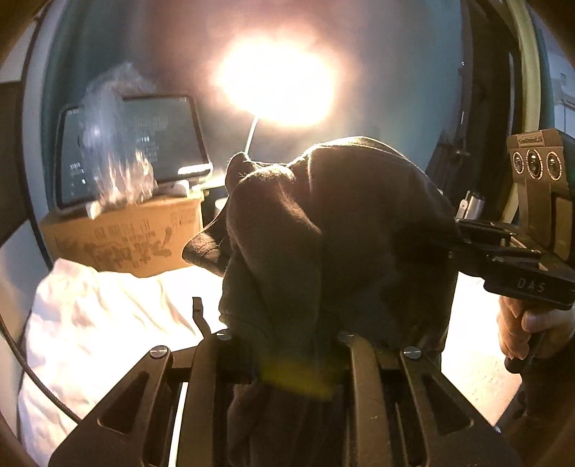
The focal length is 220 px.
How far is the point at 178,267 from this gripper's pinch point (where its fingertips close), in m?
0.275

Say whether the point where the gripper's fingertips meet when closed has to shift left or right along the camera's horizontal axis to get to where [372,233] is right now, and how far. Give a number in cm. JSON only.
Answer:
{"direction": "right", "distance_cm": 4.2}

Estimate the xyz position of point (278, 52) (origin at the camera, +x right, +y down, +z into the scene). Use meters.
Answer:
(-0.015, -0.335, 0.299)

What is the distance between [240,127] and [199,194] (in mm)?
151

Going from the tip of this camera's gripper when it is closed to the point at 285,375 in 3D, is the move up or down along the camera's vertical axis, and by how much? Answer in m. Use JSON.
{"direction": "down", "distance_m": 0.020}

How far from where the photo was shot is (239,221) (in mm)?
90

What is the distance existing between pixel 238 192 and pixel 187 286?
273mm

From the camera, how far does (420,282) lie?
0.098 metres

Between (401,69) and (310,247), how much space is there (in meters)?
0.512

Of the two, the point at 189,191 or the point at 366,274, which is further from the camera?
the point at 189,191

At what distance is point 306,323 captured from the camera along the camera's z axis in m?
0.083

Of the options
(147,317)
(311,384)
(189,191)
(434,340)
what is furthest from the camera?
(189,191)

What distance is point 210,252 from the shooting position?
0.112 metres

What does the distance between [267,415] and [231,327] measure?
4.2cm

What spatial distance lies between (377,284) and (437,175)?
88.9 cm

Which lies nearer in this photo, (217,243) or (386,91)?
(217,243)

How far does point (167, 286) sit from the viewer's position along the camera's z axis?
24.7cm

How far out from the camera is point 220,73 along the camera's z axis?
303 millimetres

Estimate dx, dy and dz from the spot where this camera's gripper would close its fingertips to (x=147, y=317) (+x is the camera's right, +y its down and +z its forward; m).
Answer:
(-0.169, 0.063, 0.089)

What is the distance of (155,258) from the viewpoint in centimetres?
30.0

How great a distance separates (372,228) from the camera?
0.101m

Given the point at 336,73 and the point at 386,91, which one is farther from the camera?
the point at 386,91

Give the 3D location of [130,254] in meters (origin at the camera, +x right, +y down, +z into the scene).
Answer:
(-0.231, 0.026, 0.268)

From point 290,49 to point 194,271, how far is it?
1.417 ft

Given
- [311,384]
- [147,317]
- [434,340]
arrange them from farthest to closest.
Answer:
[147,317] → [434,340] → [311,384]

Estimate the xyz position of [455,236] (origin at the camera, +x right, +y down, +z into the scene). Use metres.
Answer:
(0.096, 0.000, 0.099)

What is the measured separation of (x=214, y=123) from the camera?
342mm
